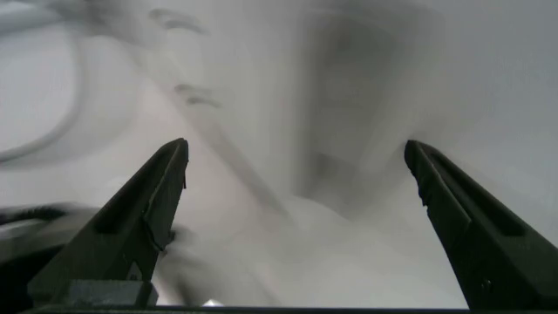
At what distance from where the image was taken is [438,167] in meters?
0.10

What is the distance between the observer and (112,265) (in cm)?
6.7

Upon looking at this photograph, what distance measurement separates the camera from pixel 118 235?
7.4 cm

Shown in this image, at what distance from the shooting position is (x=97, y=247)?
0.229 ft
